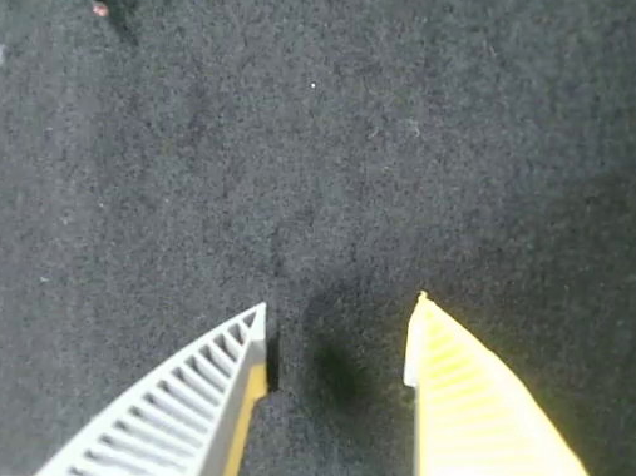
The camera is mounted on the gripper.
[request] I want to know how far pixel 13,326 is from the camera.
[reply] approximately 15 centimetres
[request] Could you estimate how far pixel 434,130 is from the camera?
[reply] approximately 14 centimetres
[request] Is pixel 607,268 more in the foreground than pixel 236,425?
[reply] nope
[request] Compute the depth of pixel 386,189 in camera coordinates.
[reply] approximately 14 centimetres
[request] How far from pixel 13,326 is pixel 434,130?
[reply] approximately 12 centimetres
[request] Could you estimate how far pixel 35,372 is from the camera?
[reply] approximately 15 centimetres
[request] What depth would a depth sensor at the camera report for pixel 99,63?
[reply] approximately 15 centimetres
